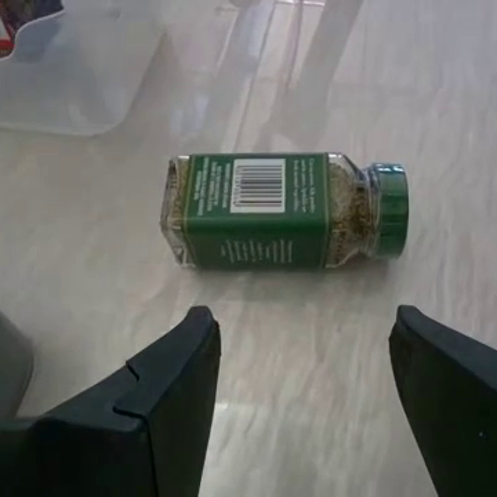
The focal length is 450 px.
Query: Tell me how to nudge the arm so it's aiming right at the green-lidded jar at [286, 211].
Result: 0.0 cm left; 0.7 cm up
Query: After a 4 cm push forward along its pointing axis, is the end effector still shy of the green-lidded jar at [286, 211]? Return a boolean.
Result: True
